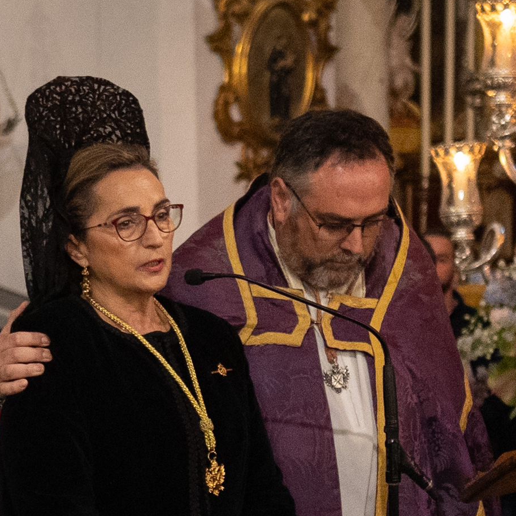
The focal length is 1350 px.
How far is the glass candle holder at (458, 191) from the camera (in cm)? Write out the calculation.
Opposite edges: (458, 141), (453, 229)
Physical size ≈ 38.8 cm
Apparent size = √((458 - 453)² + (229 - 141)²) = 88 px
Distance from the camera = focal length × physical size / apparent size = 1350 × 38.8 / 88 = 595.2 cm
